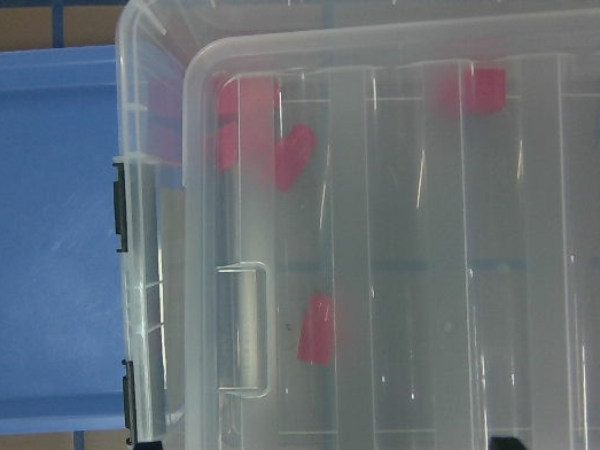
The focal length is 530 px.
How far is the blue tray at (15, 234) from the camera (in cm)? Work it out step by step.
True span ~ 33.5 cm
Edges: (8, 53), (19, 432)
Span in pixels = sqrt((19 - 8)**2 + (432 - 53)**2) = 379 px
Distance from the camera = focal length * true span / span in pixels = 530 * 33.5 / 379 = 46.8 cm
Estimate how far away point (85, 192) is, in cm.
47.8
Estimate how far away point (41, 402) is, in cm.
49.8
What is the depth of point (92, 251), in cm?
48.3
